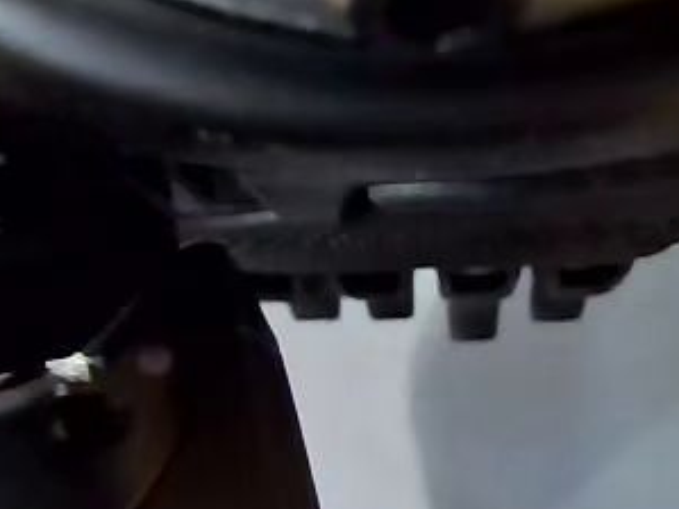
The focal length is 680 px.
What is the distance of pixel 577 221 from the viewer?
75 mm

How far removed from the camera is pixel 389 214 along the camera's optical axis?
0.077m

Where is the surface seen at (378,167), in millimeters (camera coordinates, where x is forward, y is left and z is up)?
(67, -4, 8)

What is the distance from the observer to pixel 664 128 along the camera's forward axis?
63mm

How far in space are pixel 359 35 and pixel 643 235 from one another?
4.1 centimetres

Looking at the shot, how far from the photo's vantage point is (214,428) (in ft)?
0.209

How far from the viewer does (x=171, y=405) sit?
60 mm

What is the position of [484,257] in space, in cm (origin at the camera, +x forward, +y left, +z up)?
(8.6, -1.8, -0.1)

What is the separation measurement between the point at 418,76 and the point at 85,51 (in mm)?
27

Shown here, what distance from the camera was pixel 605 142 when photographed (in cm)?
6.3

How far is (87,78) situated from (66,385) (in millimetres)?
25

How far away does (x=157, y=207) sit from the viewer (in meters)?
0.071

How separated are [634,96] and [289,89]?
29mm

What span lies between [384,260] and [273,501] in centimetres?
3.3

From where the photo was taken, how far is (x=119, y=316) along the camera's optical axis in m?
0.062

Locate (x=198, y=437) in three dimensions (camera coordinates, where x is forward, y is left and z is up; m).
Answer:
(0.062, 0.013, -0.017)

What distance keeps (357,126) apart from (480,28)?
0.041ft

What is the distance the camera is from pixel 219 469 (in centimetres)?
6.3
